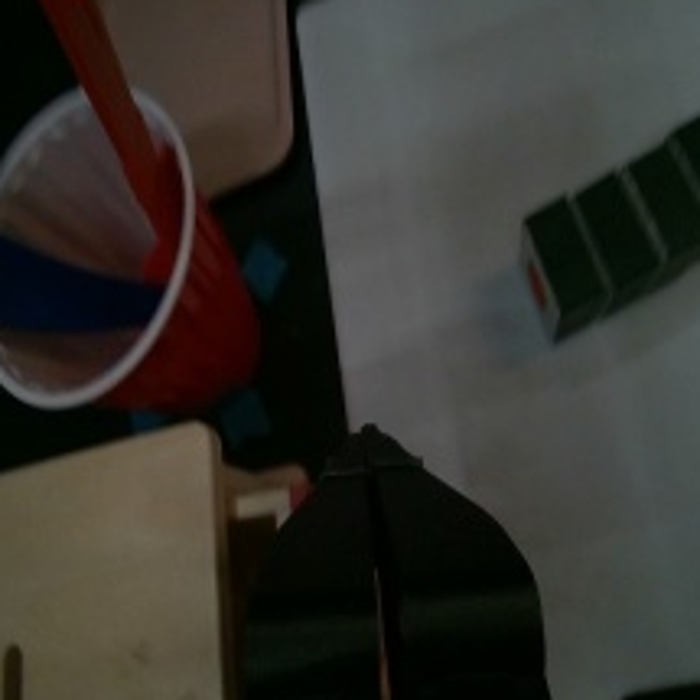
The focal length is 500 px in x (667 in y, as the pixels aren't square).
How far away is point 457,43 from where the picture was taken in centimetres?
30.0

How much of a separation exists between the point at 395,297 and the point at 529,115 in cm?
10.7

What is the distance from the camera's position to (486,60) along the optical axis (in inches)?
11.53

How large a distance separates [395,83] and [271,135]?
0.08m

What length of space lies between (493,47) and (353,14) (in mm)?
88

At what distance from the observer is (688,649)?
0.657 feet

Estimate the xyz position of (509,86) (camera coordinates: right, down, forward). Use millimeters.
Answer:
(90, -111, 285)

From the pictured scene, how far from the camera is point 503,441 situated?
236 millimetres

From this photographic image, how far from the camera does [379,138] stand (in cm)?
29.6

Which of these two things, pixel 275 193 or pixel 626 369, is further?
pixel 275 193

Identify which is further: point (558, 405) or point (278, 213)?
point (278, 213)

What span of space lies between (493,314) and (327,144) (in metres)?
0.12

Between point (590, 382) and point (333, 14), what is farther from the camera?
point (333, 14)

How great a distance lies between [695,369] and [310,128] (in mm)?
225

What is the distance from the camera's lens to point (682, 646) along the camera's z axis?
201 millimetres

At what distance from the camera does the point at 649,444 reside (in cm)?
22.3

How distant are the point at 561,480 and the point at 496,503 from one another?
30mm

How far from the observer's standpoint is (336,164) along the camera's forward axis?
0.30 metres

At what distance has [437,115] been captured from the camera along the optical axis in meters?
0.29

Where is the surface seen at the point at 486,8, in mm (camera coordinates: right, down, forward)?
(80, -149, 296)

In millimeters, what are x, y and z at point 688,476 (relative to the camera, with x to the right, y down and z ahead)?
(149, 42, 217)
